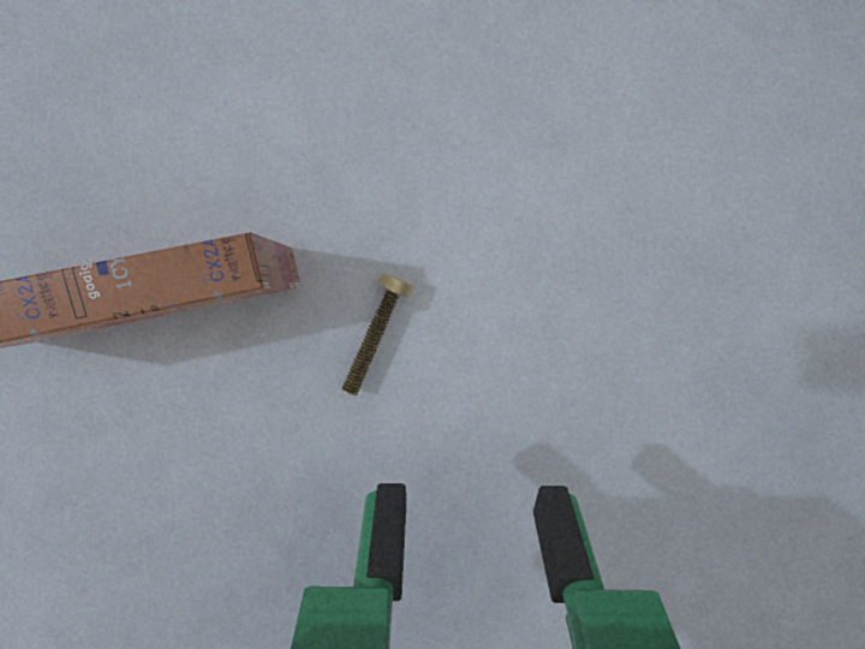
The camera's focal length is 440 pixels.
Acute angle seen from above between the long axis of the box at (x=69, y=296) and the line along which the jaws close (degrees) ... 13
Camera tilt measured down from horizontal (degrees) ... 82
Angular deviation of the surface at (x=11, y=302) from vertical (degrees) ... 90
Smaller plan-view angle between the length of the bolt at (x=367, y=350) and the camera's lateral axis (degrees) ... 66
